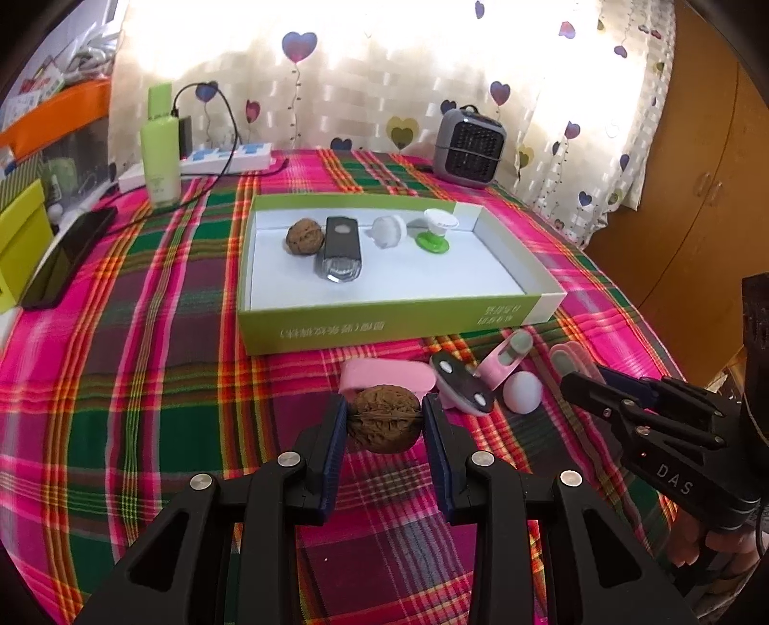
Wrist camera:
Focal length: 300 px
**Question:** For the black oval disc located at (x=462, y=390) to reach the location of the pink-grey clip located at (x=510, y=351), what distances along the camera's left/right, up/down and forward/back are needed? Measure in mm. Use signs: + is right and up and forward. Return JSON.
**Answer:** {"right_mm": 39, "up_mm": 17, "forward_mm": 27}

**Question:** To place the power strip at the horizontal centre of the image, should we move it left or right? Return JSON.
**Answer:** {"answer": "right"}

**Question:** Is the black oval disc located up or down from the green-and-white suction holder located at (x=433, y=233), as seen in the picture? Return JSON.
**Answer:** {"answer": "down"}

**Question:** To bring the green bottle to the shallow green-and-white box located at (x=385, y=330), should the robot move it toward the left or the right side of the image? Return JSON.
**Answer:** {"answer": "right"}

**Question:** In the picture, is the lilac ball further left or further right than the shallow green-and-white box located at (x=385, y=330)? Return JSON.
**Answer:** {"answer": "right"}

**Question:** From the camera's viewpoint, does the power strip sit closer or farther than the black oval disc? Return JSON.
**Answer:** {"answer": "farther"}

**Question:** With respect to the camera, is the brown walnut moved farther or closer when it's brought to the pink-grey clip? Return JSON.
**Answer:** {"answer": "farther"}

